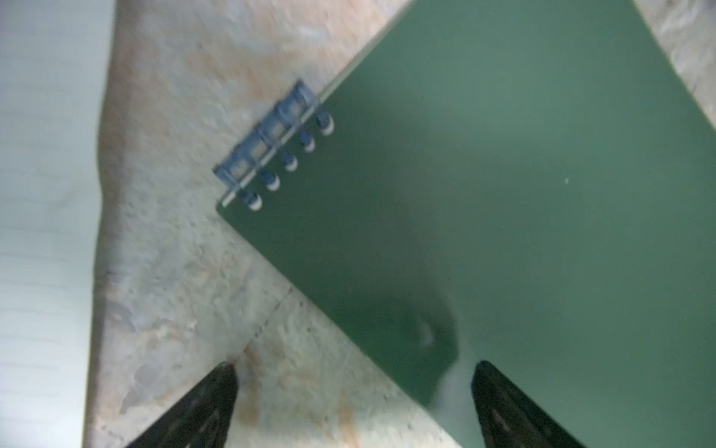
<question>Turn this picture upside down. Is the lined page at 56,34 then on the right or left of the dark green notebook at 493,221?</question>
<answer>Right</answer>
<question>If the dark green notebook at 493,221 and the lined page at 56,34 were packed in a box in reverse order from how the photo shows them, which side would the lined page at 56,34 be on, right or left?</question>
<answer>Right</answer>
